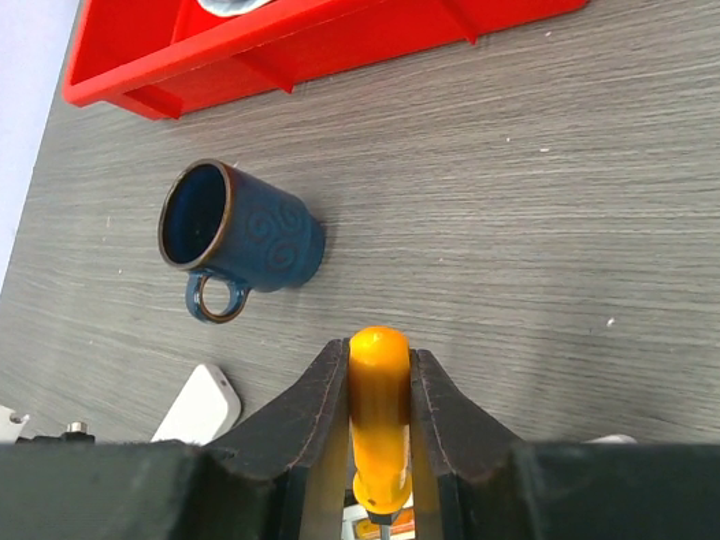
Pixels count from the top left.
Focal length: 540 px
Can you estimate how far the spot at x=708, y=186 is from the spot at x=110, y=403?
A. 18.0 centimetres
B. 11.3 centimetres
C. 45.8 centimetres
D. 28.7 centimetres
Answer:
C. 45.8 centimetres
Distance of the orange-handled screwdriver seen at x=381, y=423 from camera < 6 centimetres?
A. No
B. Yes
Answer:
A. No
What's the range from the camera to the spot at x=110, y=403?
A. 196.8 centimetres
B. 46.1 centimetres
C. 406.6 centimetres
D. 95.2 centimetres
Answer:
B. 46.1 centimetres
